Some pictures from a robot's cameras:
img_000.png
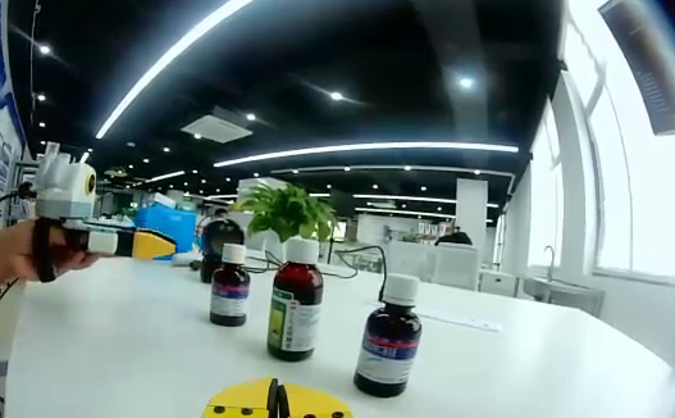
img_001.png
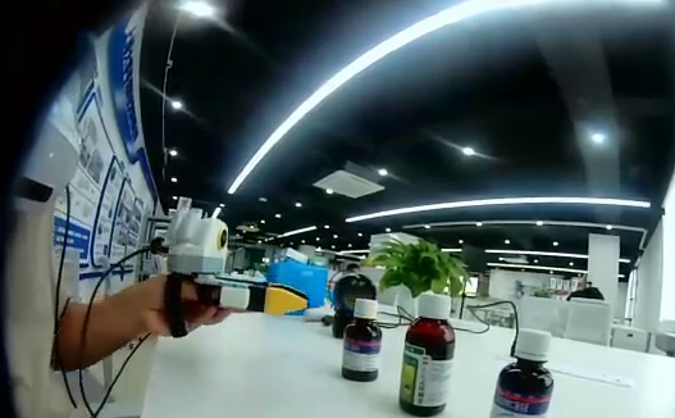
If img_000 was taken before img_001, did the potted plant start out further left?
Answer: yes
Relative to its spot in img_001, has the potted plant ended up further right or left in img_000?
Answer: left
